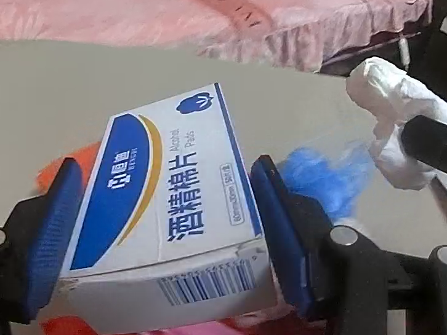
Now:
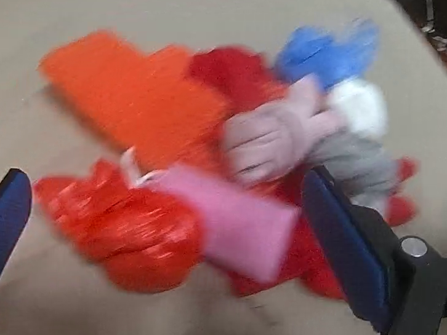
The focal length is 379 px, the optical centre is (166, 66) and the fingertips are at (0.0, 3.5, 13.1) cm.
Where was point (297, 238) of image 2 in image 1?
out of view
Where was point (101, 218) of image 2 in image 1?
out of view
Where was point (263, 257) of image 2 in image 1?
out of view
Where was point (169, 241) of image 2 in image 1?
out of view
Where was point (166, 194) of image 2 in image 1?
out of view
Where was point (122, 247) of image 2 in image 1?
out of view
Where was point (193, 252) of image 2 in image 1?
out of view
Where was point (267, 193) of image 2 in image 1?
out of view
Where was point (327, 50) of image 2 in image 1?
[323, 179]
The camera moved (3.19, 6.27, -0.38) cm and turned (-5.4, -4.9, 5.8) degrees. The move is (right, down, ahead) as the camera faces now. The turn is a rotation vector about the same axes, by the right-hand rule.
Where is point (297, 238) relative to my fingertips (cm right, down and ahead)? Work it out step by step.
Match in image 1: out of view, so can't triangulate
Estimated depth ≈ 16.8 cm
Right of the camera ≈ 6.6 cm
Down from the camera ≈ 8.6 cm
Offset = (right, down, depth) − fingertips = (6.6, 8.6, 16.8) − (0.0, 3.5, 13.1) = (6.6, 5.1, 3.7) cm
Would the fingertips close on that exact spot? no
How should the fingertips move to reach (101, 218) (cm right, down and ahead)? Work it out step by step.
Match in image 1: out of view, so can't triangulate
Estimated depth ≈ 15.9 cm
Right of the camera ≈ -2.9 cm
Down from the camera ≈ 6.8 cm
Offset = (right, down, depth) − fingertips = (-2.9, 6.8, 15.9) − (0.0, 3.5, 13.1) = (-2.9, 3.3, 2.8) cm
Would the fingertips close on that exact spot? no
